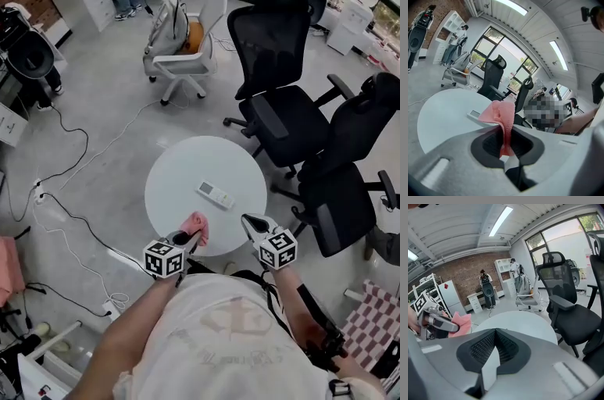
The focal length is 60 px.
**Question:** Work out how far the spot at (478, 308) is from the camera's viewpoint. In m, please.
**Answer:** 2.25

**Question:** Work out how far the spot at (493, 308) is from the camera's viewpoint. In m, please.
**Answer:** 2.39

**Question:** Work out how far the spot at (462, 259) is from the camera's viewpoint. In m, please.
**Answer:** 1.93

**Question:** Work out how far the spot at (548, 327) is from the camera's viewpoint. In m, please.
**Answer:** 0.28

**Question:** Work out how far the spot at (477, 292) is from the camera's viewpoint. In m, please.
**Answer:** 2.45

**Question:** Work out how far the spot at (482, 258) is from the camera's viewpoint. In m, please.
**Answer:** 2.43

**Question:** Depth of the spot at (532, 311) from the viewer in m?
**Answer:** 1.32

